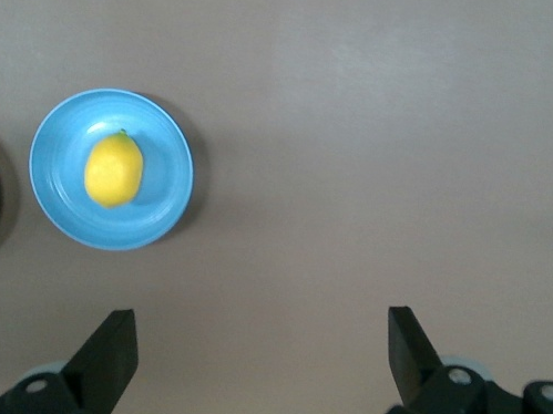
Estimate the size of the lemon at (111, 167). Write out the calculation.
Physical size ≈ 7.6 cm
Opposite edges: (99, 142), (128, 200)
Size in pixels = sqrt((128 - 99)^2 + (200 - 142)^2) = 65 px
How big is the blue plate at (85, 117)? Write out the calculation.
Physical size ≈ 20.2 cm
Opposite edges: (30, 169), (192, 169)
Size in pixels = 192 - 30 = 162 px
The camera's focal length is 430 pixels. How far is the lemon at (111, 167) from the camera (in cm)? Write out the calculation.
Distance = focal length * physical size / size in pixels = 430 * 7.6 / 65 = 50.3 cm
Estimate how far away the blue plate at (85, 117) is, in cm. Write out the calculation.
Distance = focal length * physical size / size in pixels = 430 * 20.2 / 162 = 53.6 cm
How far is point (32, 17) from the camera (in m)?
0.524
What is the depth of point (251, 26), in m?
0.524
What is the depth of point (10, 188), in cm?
55.6
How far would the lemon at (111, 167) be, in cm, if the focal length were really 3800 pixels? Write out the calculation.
Distance = focal length * physical size / size in pixels = 3800 * 7.6 / 65 = 444.3 cm
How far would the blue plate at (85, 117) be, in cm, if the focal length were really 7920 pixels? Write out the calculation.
Distance = focal length * physical size / size in pixels = 7920 * 20.2 / 162 = 987.6 cm
